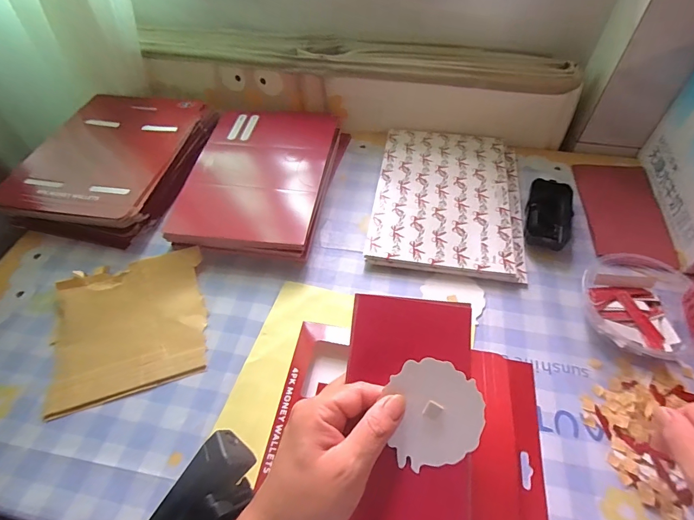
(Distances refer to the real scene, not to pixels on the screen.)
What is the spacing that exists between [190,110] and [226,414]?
489mm

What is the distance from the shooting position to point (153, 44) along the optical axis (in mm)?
609

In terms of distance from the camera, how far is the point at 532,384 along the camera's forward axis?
36.4cm

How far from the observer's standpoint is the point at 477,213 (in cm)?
48.1

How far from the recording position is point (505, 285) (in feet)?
1.411

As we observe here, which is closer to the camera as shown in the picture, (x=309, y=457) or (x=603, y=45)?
(x=309, y=457)

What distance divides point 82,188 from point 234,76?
281 millimetres

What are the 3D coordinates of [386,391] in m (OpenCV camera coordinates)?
(0.027, 0.089, 0.255)

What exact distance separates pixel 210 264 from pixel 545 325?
386mm

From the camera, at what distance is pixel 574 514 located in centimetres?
29.8

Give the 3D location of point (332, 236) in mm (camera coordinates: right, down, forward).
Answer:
(-19, -30, 489)

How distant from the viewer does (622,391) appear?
13.89 inches

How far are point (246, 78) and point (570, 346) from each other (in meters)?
0.588

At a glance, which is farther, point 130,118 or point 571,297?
point 130,118

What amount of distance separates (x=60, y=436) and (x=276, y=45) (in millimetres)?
559

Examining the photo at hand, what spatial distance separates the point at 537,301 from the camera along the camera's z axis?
16.46 inches

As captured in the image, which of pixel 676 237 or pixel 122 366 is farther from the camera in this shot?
pixel 676 237

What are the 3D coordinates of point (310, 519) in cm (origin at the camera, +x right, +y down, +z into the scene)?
(-2.1, 14.6, 21.3)

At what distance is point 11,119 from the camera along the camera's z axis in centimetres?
76.2

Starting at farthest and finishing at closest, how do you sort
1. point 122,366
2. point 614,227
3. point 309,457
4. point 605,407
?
point 614,227 > point 122,366 > point 605,407 > point 309,457

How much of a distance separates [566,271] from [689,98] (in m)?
0.272

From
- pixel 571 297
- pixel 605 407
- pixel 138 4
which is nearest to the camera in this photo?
pixel 605 407

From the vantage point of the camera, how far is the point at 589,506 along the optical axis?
302 millimetres
